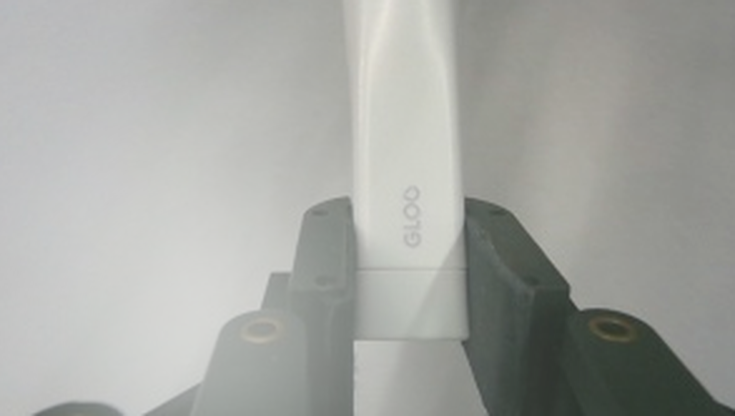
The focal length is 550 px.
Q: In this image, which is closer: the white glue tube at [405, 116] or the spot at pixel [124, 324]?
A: The white glue tube at [405, 116].
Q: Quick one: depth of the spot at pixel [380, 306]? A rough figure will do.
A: 80 mm.
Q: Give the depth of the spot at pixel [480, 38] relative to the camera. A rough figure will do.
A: 202 mm.
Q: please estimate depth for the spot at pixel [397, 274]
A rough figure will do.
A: 81 mm.
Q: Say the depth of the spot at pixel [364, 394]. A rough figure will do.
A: 139 mm.
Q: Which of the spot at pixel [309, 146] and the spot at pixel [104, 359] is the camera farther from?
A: The spot at pixel [309, 146].
